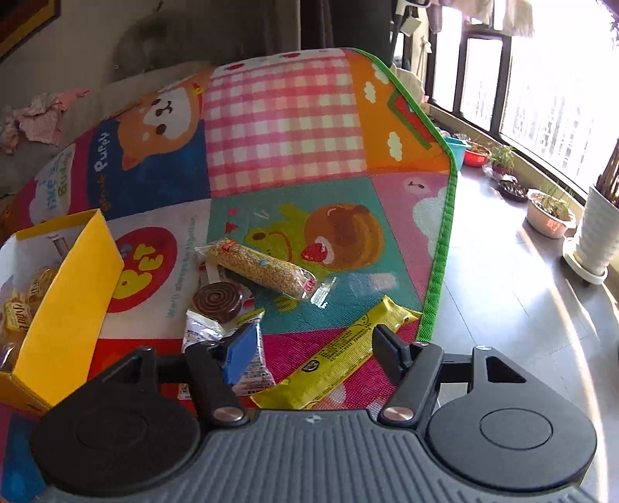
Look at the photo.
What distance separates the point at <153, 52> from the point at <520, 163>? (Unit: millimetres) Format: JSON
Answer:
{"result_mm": 2275}
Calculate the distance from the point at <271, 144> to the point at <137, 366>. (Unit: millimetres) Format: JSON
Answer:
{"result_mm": 314}
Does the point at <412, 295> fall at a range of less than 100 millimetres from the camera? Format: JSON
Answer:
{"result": false}
